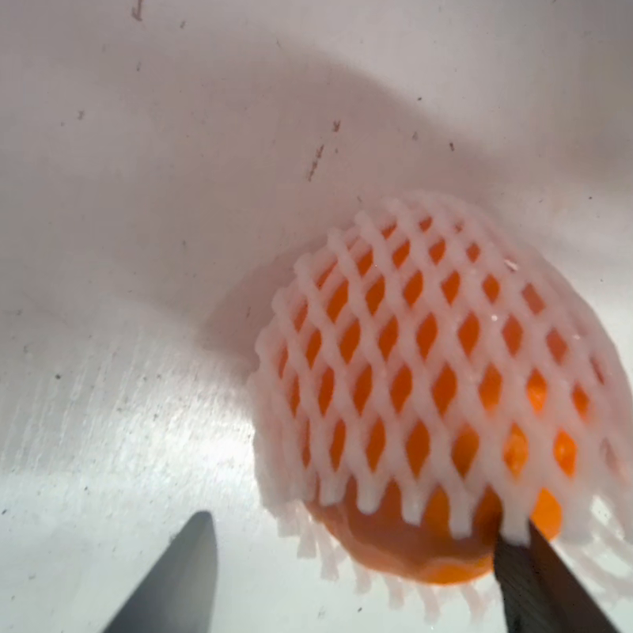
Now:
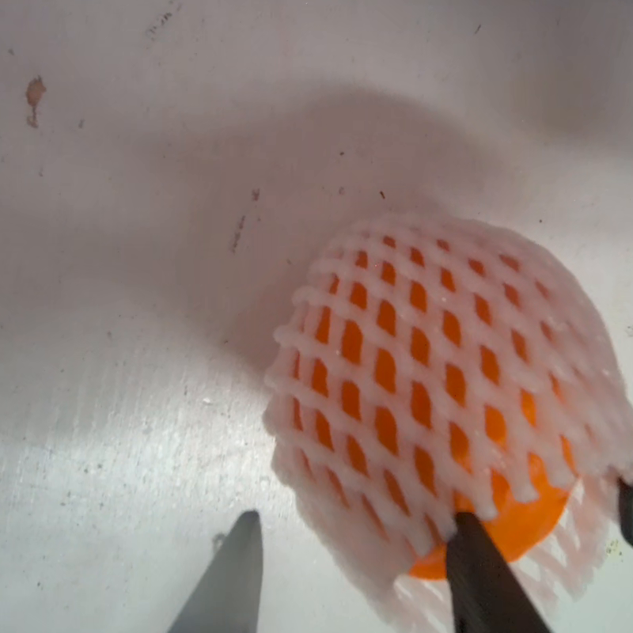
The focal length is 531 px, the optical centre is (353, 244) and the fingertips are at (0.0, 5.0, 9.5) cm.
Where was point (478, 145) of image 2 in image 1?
[542, 112]
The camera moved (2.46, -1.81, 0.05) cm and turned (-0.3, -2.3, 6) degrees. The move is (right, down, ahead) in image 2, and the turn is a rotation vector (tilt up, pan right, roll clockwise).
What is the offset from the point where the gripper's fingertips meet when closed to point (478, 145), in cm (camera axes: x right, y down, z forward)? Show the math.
In image 1: (542, 112)
Lens distortion: small
With the camera's turn undone = (542, 112) rotated by (0.3, 2.3, -6) degrees = (551, 87)
Disparity in x = 551 - 478 = 73 px
Pixels from centre = 551 - 353 = 198 px
Depth = (focal length * move right - pixels from centre * move ahead) / disparity = (531 * 2.46 - 198 * 0.05) / 73 = (1306.26 - 9.9) / 73 = 1296.36 / 73 = 17.8 cm
Right of the camera: about 4.2 cm
Down from the camera: about -3.1 cm
Offset = (right, down, depth) - fingertips = (4.2, -3.1, 17.8) - (0.0, 5.0, 9.5) = (4.2, -8.1, 8.3) cm
If I closed now, would that point be between the fingertips? no
